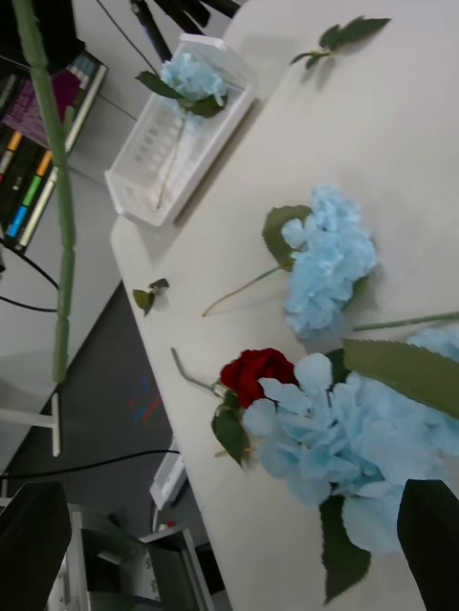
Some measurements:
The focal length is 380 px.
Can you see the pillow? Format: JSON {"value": false}
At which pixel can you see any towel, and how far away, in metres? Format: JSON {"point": null, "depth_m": null}
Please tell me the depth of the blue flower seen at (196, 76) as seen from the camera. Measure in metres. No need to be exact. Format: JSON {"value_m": 0.74}
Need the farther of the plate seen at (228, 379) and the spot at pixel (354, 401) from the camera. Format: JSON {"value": null}
